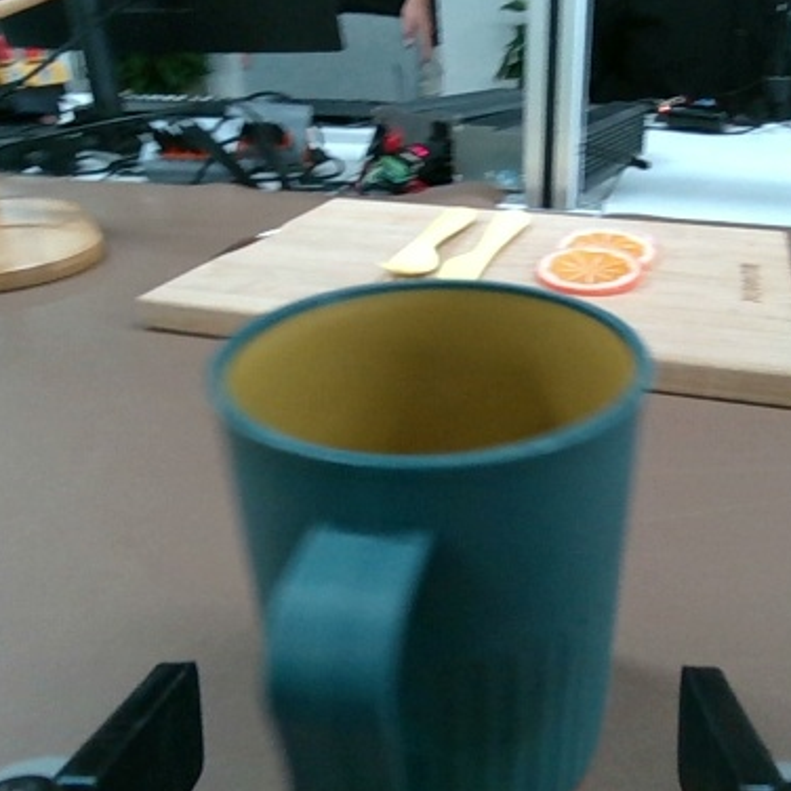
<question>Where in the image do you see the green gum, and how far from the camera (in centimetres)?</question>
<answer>I don't see the green gum anywhere in the frame.</answer>
